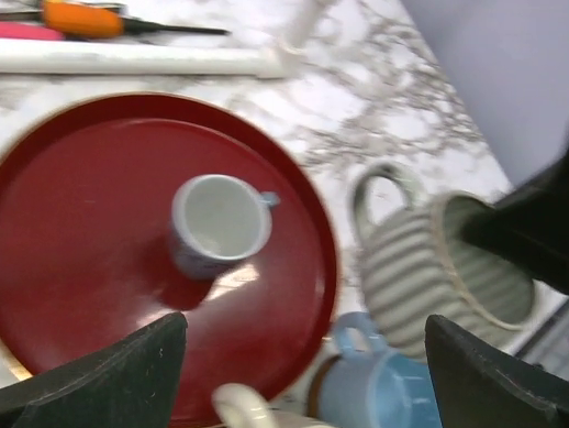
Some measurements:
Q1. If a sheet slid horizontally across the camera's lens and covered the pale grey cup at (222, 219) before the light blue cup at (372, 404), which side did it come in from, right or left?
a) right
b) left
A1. b

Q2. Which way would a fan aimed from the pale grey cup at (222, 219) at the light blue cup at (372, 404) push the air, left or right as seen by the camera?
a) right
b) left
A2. a

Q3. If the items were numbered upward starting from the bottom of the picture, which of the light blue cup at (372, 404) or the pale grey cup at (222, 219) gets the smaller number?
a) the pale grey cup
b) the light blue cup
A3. b

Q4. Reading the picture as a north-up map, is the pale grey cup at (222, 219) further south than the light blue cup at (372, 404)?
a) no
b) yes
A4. a

